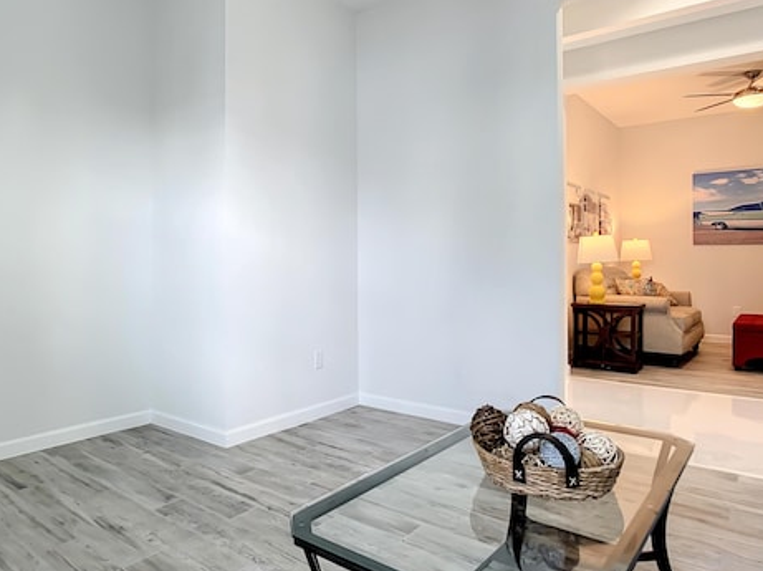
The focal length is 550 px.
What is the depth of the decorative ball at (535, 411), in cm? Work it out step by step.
Edges: (512, 410), (551, 425)
Actual size ≈ 11.6 cm
Size in pixels = √((551 − 512)² + (425 − 410)²) = 42 px
Distance from the camera = focal length × actual size ÷ size in pixels = 550 × 11.6 ÷ 42 = 151.9 cm
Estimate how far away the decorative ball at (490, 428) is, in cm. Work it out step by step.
Edges: (488, 404), (488, 451)
Actual size ≈ 13.2 cm
Size in pixels = 451 − 404 = 47 px
Distance from the camera = focal length × actual size ÷ size in pixels = 550 × 13.2 ÷ 47 = 154.5 cm
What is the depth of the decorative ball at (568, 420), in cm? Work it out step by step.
Edges: (549, 412), (583, 426)
Actual size ≈ 10.4 cm
Size in pixels = √((583 − 549)² + (426 − 412)²) = 37 px
Distance from the camera = focal length × actual size ÷ size in pixels = 550 × 10.4 ÷ 37 = 154.6 cm
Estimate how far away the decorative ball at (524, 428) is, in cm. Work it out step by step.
Edges: (503, 437), (546, 417)
Actual size ≈ 12.2 cm
Size in pixels = √((546 − 503)² + (437 − 417)²) = 47 px
Distance from the camera = focal length × actual size ÷ size in pixels = 550 × 12.2 ÷ 47 = 142.8 cm
